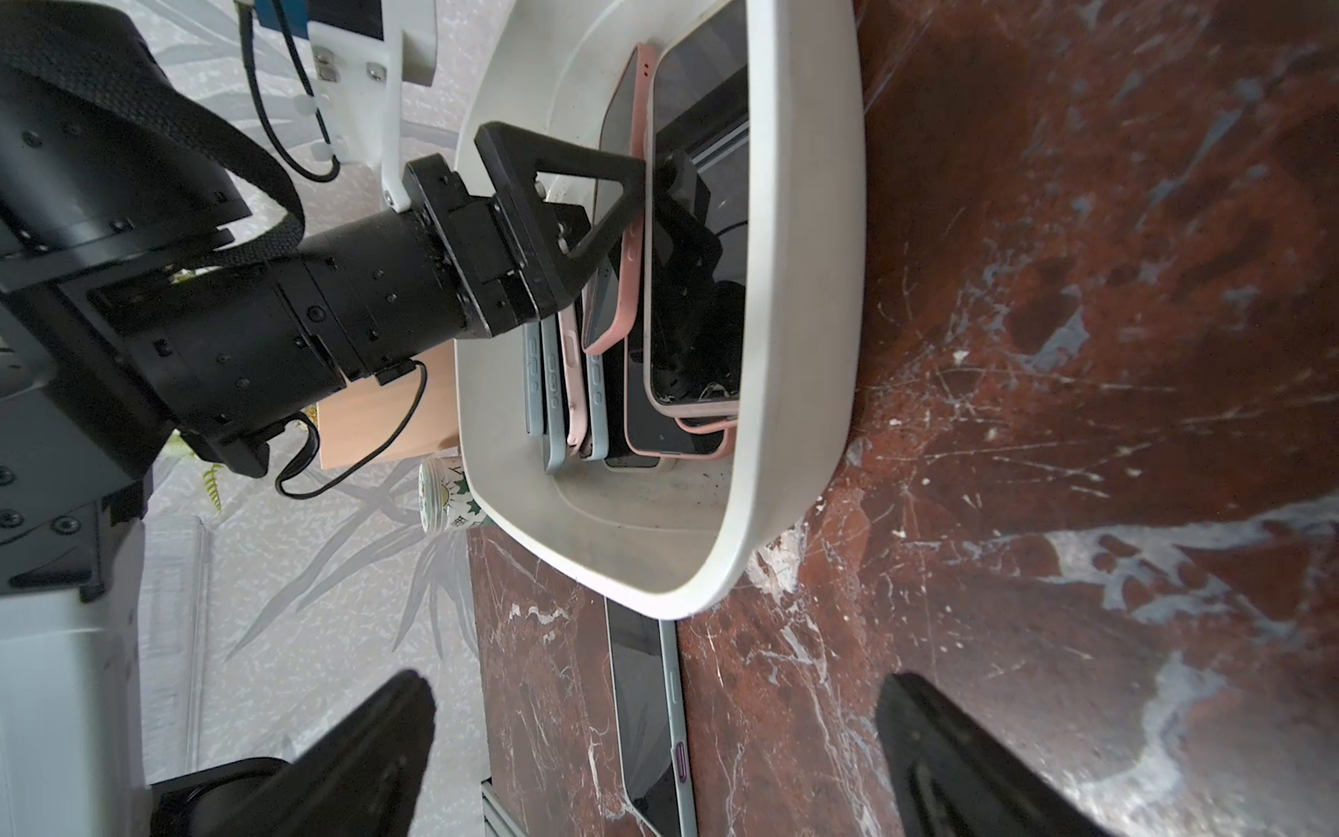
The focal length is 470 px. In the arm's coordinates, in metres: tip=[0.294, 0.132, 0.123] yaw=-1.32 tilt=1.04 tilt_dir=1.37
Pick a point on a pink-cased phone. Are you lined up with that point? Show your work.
Pink-cased phone: at (639, 134)
Spot straight below the gripper: (948, 569)
Offset right in the picture ≈ -0.122 m
Offset up in the picture ≈ 0.166 m
Picture right, in the arm's axes = (cos(yaw), sin(yaw)) = (cos(-1.32), sin(-1.32)) = (0.248, -0.969)
Picture up, in the arm's axes = (-sin(yaw), cos(yaw)) = (0.969, 0.248)
Move = offset right · picture right + offset up · picture up = -0.122 · (0.248, -0.969) + 0.166 · (0.969, 0.248) = (0.131, 0.159) m
Target = tip + move = (0.294, 0.132) + (0.131, 0.159) = (0.425, 0.291) m
Distance to move = √(0.131² + 0.159²) = 0.206 m
Lined up (within 0.02 m)? 0.206 ≥ 0.02, so no
